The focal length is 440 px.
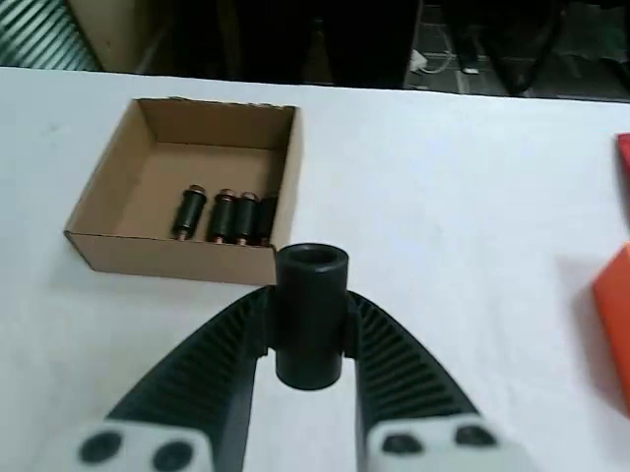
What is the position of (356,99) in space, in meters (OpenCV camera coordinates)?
(0.035, -0.144, 0.468)

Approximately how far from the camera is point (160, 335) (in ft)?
1.037

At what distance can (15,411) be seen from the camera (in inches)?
11.20

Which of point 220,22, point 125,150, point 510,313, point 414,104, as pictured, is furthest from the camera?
point 220,22

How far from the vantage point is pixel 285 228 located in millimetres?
345

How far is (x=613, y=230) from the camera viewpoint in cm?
36.8

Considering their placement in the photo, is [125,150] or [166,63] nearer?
[125,150]

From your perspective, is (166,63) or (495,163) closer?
(495,163)

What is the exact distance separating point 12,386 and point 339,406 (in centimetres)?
21.7

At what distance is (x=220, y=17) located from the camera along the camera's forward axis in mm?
1054

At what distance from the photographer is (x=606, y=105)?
18.21 inches

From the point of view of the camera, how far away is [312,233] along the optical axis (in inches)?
14.56

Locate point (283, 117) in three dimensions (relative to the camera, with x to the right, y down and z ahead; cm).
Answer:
(-3.6, -10.5, 39.2)

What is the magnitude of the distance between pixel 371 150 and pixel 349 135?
3.0 cm

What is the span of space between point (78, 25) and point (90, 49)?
0.235 feet

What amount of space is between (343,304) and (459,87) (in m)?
1.572

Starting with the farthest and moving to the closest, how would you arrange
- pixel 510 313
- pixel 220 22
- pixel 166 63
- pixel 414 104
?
pixel 166 63 > pixel 220 22 > pixel 414 104 > pixel 510 313

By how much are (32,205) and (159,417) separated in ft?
1.246

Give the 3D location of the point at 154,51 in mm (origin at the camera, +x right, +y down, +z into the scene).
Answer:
(-494, -538, 1296)

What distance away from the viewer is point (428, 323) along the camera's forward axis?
32.1cm

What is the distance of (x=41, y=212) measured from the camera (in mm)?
381

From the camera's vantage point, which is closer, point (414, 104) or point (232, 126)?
point (232, 126)

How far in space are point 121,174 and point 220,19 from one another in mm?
827
